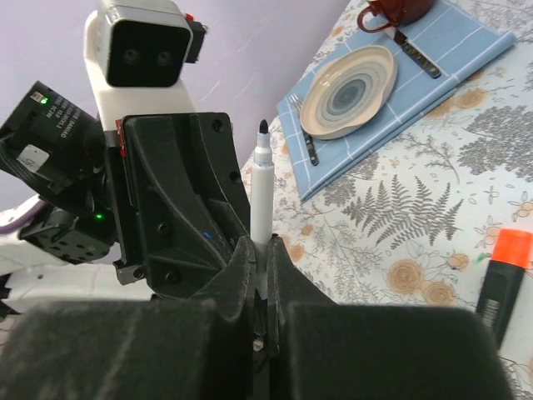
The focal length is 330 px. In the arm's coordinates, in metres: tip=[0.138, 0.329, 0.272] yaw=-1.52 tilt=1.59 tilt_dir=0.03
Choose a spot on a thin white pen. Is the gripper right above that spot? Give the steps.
Thin white pen: pixel (261, 191)
Spot straight below the gripper: (470, 361)
Error right in the image ~ 0.023 m (measured in the arm's xy plane; from this camera angle, the point appears left of the landing spot)
Error up in the image ~ 0.002 m
Image right, in the arm's axes = (cos(yaw), sin(yaw)) = (cos(-1.52), sin(-1.52)) = (0.051, -0.999)
Image up, in the arm's axes = (-sin(yaw), cos(yaw)) = (0.999, 0.051)
Move = error right * image right + error up * image up = 0.023 * (0.051, -0.999) + 0.002 * (0.999, 0.051) = (0.003, -0.023) m
Target = tip + move = (0.138, 0.329) + (0.003, -0.023) = (0.141, 0.306) m
Distance to move = sqrt(0.003**2 + (-0.023)**2) = 0.023 m
Lined up (within 0.02 m)? 0.023 >= 0.02, so no
